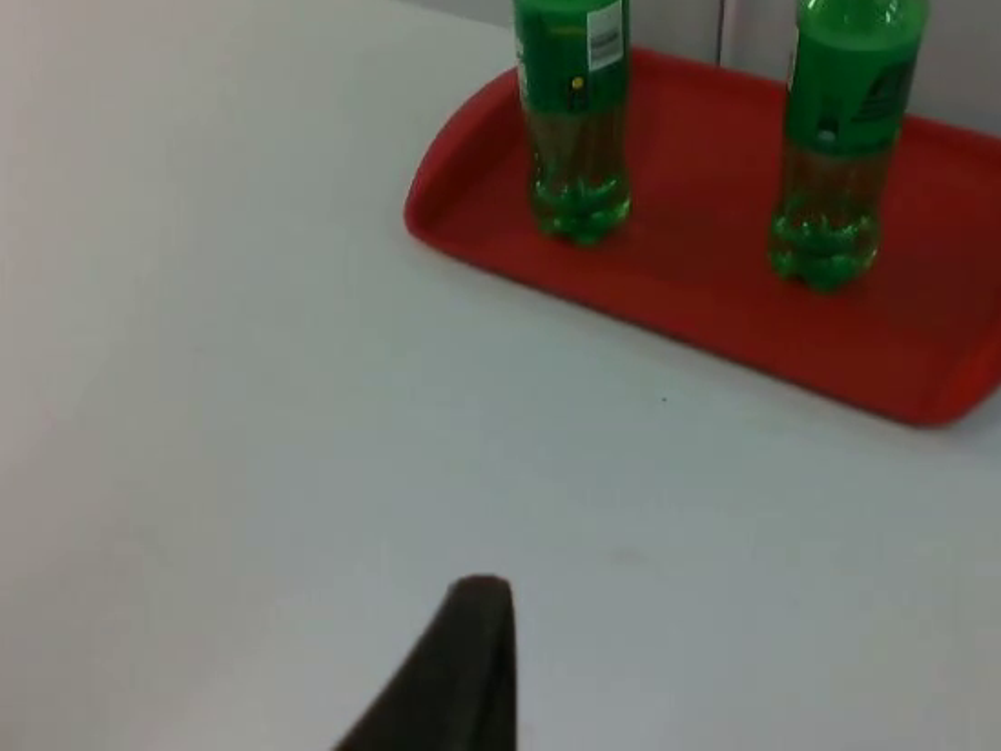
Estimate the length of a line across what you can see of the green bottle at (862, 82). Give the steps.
True size ≈ 5.8 cm
Edge pixels: (792, 67), (909, 92)
Size in the image = √((909 − 792)² + (92 − 67)²) = 120 px
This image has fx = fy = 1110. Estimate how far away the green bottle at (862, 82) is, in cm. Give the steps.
Depth = focal length × true size ÷ size in the image = 1110 × 5.8 ÷ 120 = 53.6 cm
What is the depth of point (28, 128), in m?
0.79
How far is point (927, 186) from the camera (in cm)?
69.7
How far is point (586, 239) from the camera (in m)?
0.67
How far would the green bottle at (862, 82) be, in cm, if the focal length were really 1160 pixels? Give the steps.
Depth = focal length × true size ÷ size in the image = 1160 × 5.8 ÷ 120 = 56.1 cm
